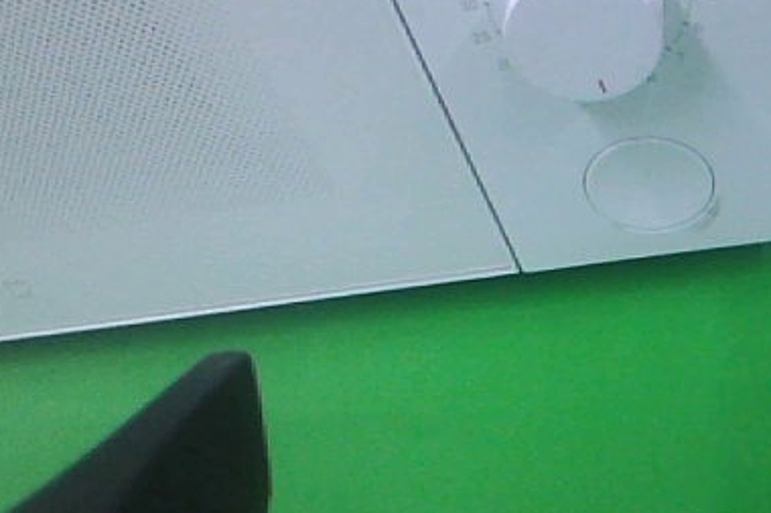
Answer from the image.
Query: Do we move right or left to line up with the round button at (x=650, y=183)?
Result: right
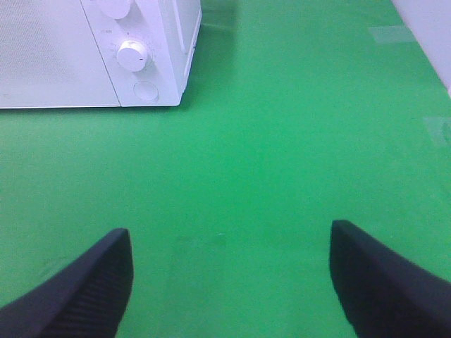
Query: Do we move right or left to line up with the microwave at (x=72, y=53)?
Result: left
